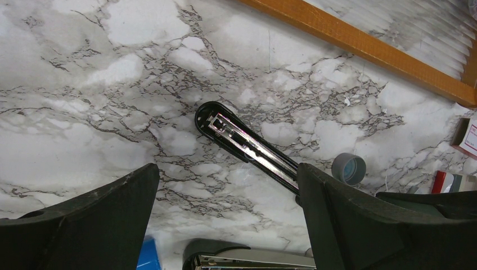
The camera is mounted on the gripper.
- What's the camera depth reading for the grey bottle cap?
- 252 mm
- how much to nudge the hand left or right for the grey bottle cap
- 120 mm right
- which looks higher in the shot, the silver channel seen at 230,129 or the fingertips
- The silver channel seen at 230,129
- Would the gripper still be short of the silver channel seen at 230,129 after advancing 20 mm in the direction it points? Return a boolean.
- True
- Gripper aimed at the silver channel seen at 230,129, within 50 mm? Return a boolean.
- True
